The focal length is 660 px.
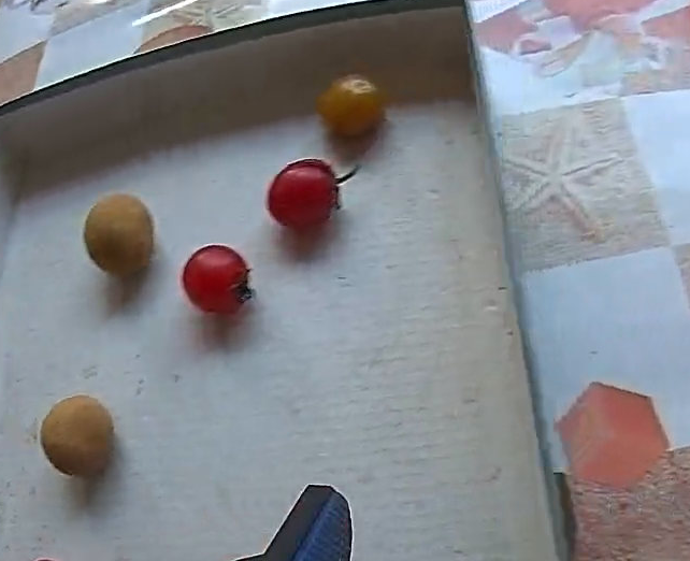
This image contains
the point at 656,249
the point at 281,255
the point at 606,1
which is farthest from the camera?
the point at 606,1

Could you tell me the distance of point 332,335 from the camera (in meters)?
0.205

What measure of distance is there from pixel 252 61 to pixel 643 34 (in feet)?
0.500

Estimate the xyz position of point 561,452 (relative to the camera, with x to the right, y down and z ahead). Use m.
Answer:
(0.060, 0.049, 0.176)

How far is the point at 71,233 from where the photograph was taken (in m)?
0.254

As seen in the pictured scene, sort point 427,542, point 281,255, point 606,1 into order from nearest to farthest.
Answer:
point 427,542, point 281,255, point 606,1

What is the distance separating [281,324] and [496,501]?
0.283ft

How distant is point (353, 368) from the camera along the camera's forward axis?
19.9 cm

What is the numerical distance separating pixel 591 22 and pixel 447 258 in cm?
12.0

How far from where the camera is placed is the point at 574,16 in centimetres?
24.2

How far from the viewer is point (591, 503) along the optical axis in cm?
16.8

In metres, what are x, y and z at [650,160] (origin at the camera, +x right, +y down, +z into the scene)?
(0.103, -0.043, 0.207)

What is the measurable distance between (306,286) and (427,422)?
0.195 feet

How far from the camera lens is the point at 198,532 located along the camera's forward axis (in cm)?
19.0

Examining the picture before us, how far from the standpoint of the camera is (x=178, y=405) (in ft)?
0.685

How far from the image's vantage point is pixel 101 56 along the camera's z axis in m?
0.303

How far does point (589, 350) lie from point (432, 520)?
0.225 feet

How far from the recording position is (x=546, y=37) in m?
0.240

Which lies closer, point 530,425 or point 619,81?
point 530,425

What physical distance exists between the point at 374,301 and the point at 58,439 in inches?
4.33

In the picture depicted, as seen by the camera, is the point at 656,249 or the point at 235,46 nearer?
the point at 656,249

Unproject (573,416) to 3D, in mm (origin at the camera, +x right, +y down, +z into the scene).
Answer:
(65, 39, 180)

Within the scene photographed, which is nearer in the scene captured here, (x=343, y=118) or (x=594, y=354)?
(x=594, y=354)
